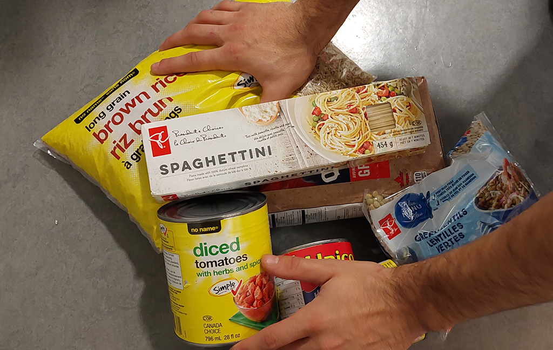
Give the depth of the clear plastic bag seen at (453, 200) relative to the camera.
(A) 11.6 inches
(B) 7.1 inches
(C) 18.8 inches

C

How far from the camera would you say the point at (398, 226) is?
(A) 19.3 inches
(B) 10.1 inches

A

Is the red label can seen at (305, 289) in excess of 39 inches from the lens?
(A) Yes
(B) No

B

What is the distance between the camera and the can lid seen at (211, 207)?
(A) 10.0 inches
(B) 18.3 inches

B

